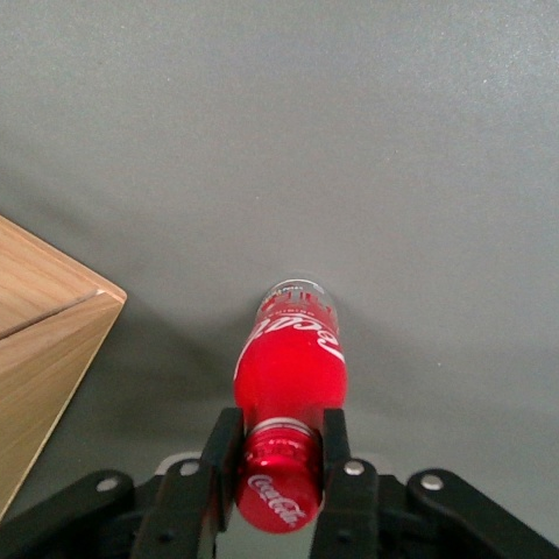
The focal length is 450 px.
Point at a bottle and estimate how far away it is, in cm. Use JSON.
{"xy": [290, 373], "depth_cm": 18.5}
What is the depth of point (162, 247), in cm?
29.9
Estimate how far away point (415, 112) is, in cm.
28.0
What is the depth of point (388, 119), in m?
0.281
